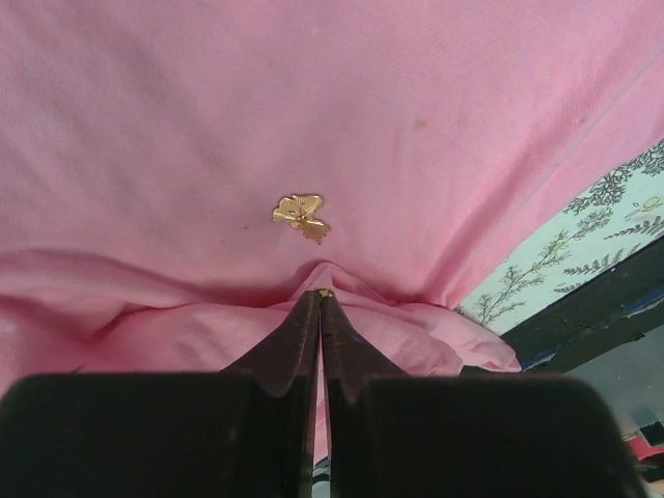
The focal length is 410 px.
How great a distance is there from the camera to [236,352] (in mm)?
180

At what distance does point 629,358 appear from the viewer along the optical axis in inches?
14.65

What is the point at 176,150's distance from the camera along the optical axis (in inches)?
5.48

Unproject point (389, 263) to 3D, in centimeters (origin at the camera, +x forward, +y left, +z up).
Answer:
(20.5, -3.3, -0.5)

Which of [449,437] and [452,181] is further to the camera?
[452,181]

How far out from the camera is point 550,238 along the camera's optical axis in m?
0.215

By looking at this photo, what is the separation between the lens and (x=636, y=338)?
0.336 meters

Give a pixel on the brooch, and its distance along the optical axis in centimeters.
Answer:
(303, 215), 17.2 centimeters

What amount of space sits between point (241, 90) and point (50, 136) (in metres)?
0.062

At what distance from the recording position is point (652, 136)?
16.5cm

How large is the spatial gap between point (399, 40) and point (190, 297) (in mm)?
139

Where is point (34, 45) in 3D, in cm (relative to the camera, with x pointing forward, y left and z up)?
(10.8, 7.7, 5.6)

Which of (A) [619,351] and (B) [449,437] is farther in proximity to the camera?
(A) [619,351]

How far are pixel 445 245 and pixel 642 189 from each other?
3.97 inches

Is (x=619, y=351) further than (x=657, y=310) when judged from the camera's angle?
Yes

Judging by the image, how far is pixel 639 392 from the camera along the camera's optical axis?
1.538 ft

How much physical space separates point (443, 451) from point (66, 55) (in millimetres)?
133

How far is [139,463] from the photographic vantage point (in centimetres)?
2.9
